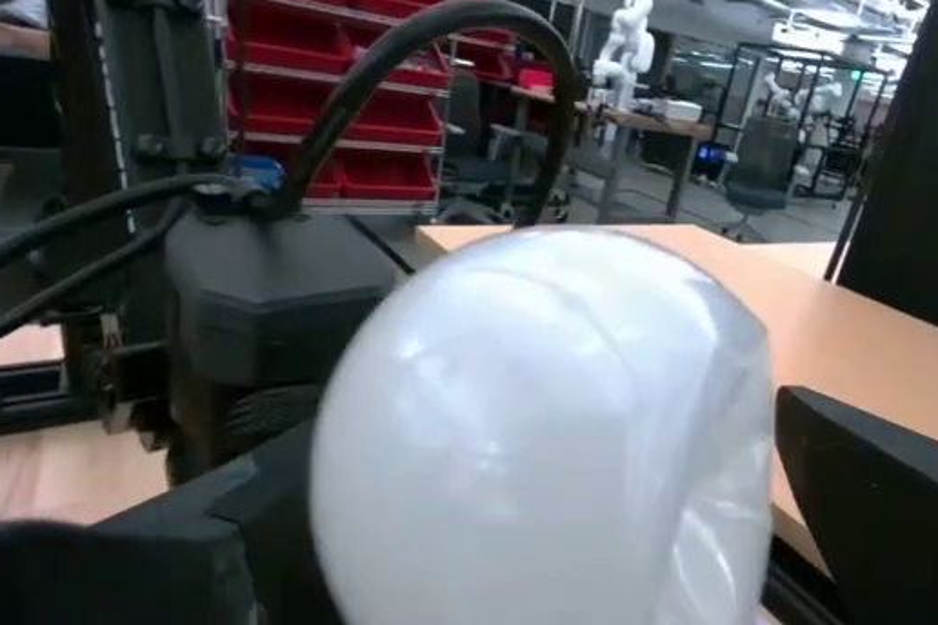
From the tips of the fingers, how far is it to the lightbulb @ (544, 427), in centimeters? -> About 4.4 cm.
